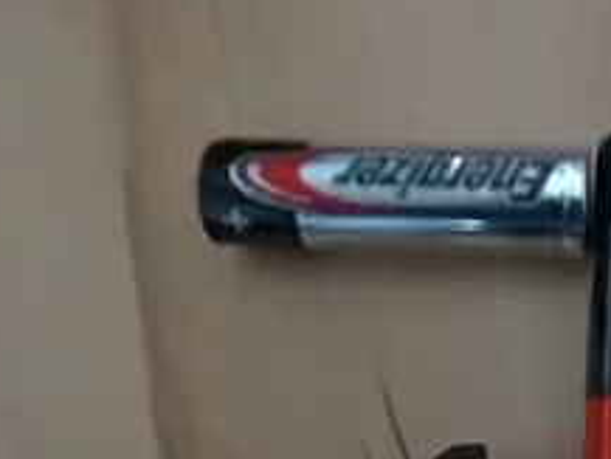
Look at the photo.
The depth of pixel x=119, y=283 is 136 millimeters.
The camera sees pixel x=97, y=198 at a depth of 142 millimeters.
Going straight from pixel x=311, y=167 to pixel x=333, y=63 covers 24 millimeters.
Pixel x=268, y=254 is at a depth of 131 millimeters.
The vector from pixel x=192, y=147 to pixel x=398, y=128 has a length of 30 millimeters.
